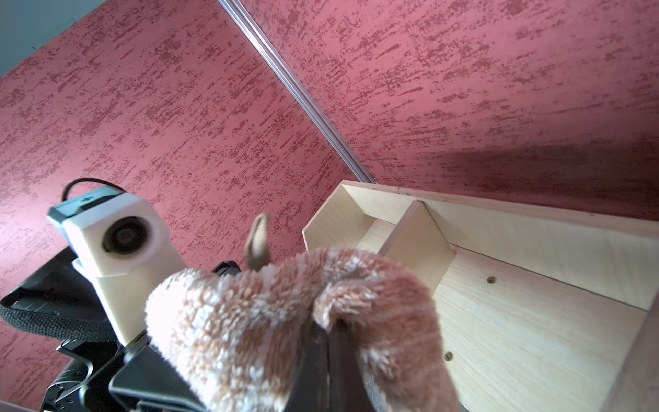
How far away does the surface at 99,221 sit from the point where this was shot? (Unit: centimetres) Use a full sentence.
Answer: The range from the camera to the surface at 99,221 is 11.3 centimetres.
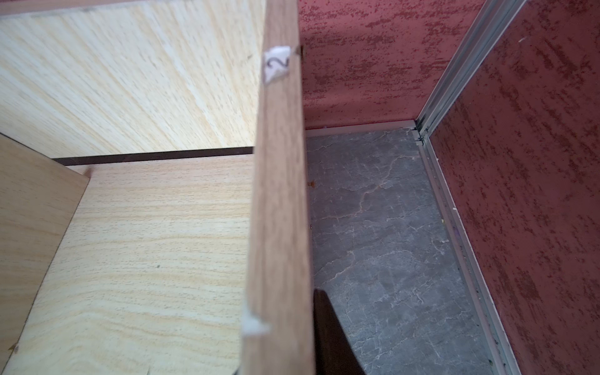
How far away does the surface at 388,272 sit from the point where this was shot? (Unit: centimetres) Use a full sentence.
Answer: The range from the camera to the surface at 388,272 is 36.4 centimetres.
